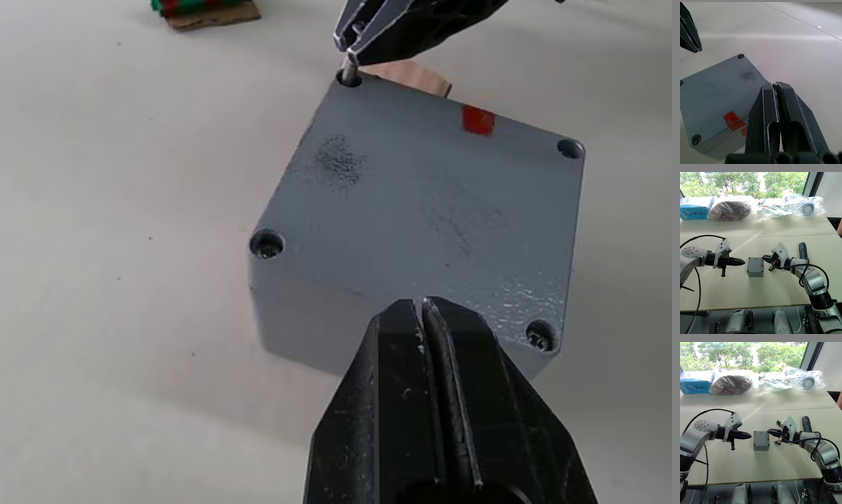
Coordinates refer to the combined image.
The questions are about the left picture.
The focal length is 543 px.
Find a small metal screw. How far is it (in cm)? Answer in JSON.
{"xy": [350, 72], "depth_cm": 15.4}
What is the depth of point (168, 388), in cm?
16.4
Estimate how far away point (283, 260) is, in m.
0.125
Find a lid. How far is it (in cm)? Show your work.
Pixel: (436, 209)
Endpoints: (281, 180), (570, 268)
Size in pixels = sqrt((570 - 281)^2 + (268 - 180)^2) = 302 px
True size ≈ 7.6 cm
Depth = focal length * true size / size in pixels = 543 * 7.6 / 302 = 13.7 cm
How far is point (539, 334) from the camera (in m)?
0.128
